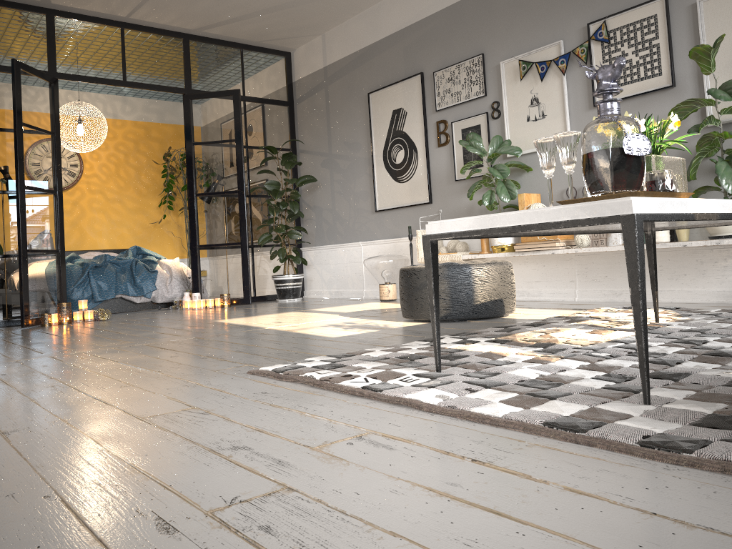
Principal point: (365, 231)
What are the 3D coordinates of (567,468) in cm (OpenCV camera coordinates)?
(36, 42, 113)

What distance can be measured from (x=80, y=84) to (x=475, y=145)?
603 centimetres

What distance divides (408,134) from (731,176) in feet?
10.2

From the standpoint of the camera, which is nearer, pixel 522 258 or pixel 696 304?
pixel 696 304

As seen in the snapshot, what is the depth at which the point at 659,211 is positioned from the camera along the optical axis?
1.58m

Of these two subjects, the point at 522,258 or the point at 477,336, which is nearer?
the point at 477,336

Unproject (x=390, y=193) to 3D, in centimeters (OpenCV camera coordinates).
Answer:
(25, -38, 630)

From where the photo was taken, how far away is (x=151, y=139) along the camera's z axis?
366 inches

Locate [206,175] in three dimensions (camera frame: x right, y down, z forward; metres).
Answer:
(-1.71, -0.60, 6.81)

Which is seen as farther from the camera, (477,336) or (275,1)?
(275,1)

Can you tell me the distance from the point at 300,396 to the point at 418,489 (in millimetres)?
872

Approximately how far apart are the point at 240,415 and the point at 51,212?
16.1ft

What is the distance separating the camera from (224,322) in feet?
15.5

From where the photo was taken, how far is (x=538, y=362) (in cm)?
211

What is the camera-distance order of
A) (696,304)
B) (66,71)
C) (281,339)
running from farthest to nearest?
(66,71), (696,304), (281,339)

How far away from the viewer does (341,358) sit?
8.09 feet

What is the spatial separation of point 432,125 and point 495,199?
1074mm

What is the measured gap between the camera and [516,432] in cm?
138

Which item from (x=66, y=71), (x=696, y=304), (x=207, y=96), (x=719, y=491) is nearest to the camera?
(x=719, y=491)

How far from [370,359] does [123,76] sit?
5.21 metres

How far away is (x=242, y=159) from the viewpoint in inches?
266

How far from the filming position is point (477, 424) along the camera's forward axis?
4.81 ft

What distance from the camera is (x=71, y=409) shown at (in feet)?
6.36
